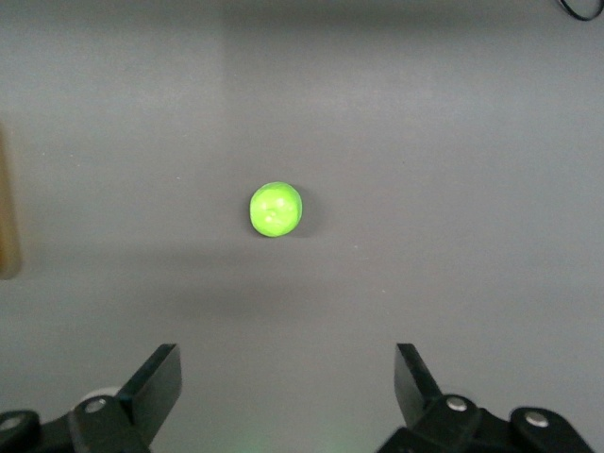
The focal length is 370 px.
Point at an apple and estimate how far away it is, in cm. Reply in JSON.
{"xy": [276, 209], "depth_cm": 49.1}
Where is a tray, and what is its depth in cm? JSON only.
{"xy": [5, 222], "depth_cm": 57.4}
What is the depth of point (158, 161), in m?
0.55
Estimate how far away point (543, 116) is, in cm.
52.4
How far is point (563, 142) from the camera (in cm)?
53.1
